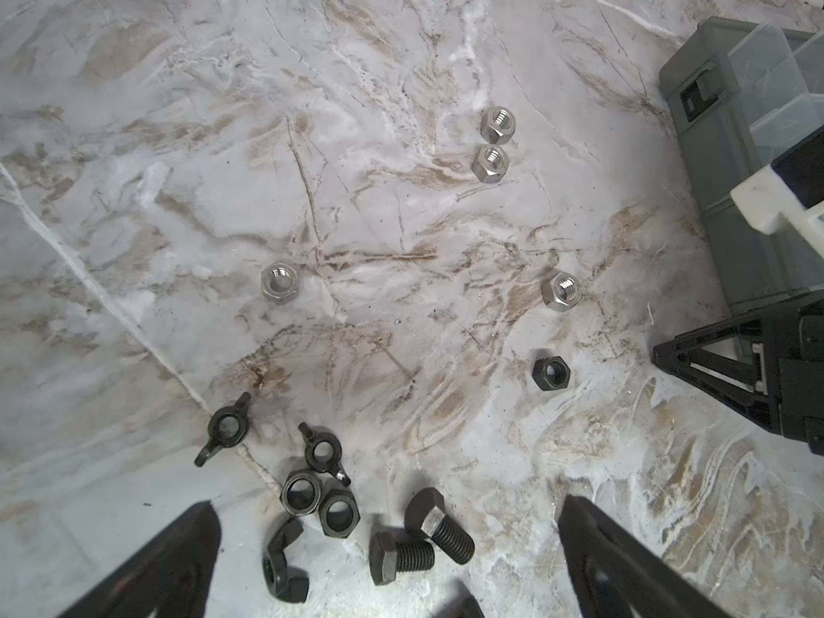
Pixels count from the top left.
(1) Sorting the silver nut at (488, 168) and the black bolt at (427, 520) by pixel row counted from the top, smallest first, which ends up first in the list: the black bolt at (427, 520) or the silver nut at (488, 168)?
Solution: the silver nut
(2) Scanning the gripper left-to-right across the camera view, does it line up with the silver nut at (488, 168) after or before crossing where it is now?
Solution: after
